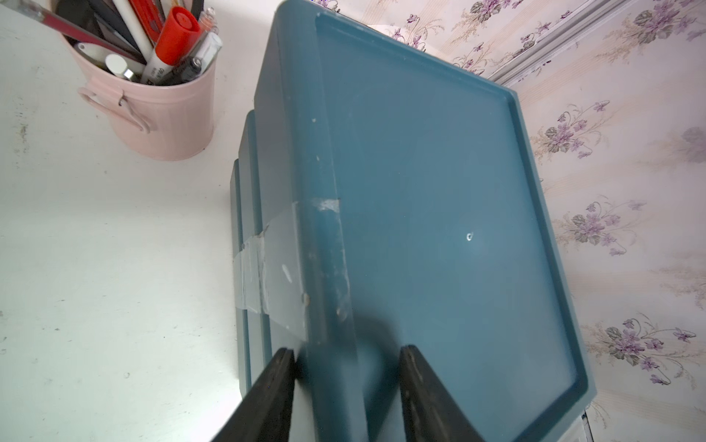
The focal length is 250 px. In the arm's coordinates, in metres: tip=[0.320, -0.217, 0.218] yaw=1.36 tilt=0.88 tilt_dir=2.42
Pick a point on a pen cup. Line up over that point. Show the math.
Pen cup: pixel (160, 118)
Spot straight below the gripper: (348, 357)
Gap right in the picture ≈ -0.096 m
Gap up in the picture ≈ 0.149 m
Picture right, in the arm's axes = (cos(yaw), sin(yaw)) = (cos(1.36), sin(1.36)) = (0.209, 0.978)
Picture up, in the arm's axes = (-sin(yaw), cos(yaw)) = (-0.978, 0.209)
Move = gap right × picture right + gap up × picture up = -0.096 × (0.209, 0.978) + 0.149 × (-0.978, 0.209) = (-0.166, -0.063) m
New position = tip + move = (0.320, -0.217) + (-0.166, -0.063) = (0.154, -0.280) m
Distance to move = √((-0.166)² + (-0.063)²) = 0.178 m
Lined up before moving (within 0.02 m)? 0.178 ≥ 0.02, so no
